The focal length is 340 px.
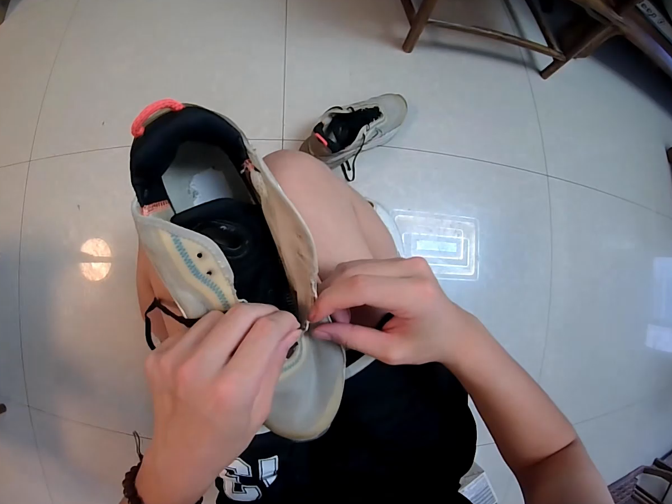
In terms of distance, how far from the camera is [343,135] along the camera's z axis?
0.751m

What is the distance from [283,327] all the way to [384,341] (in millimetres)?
81

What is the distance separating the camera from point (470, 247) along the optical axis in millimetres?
851

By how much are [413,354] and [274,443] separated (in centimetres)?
20.2

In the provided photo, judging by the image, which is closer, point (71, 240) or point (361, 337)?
point (361, 337)

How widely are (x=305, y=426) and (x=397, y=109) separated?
0.735m

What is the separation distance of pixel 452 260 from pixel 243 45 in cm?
79.7

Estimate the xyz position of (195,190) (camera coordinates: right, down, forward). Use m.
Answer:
(-0.112, -0.052, 0.258)

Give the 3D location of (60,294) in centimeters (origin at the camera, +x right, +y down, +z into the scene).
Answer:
(-74.6, 10.6, 71.2)

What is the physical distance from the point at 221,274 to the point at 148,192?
76mm

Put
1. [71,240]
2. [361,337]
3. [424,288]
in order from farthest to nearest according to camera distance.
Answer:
[71,240]
[361,337]
[424,288]

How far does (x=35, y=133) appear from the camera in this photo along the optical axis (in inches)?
27.87

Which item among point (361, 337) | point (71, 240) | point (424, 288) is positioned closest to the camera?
point (424, 288)

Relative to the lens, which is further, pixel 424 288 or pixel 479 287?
pixel 479 287

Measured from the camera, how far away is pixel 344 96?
2.724 ft

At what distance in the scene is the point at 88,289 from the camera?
28.32 inches

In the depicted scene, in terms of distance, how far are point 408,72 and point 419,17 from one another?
0.563 feet

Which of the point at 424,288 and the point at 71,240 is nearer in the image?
the point at 424,288

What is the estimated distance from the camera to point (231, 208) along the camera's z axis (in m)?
0.222

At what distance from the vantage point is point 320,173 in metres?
0.342

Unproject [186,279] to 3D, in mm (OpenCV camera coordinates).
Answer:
(-101, 18, 217)

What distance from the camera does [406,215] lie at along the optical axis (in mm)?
825

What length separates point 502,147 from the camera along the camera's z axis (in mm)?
882
